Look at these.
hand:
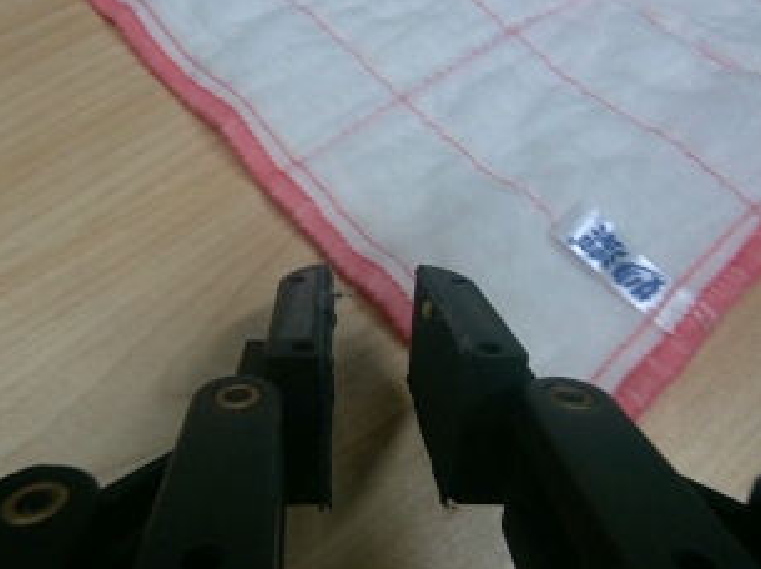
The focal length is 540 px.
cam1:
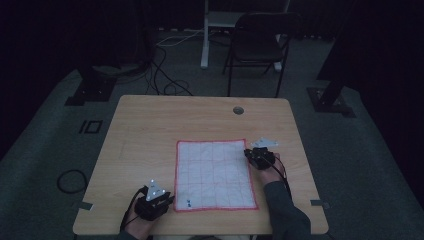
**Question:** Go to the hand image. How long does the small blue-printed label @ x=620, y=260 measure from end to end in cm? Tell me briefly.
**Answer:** Best guess, 3.0 cm.

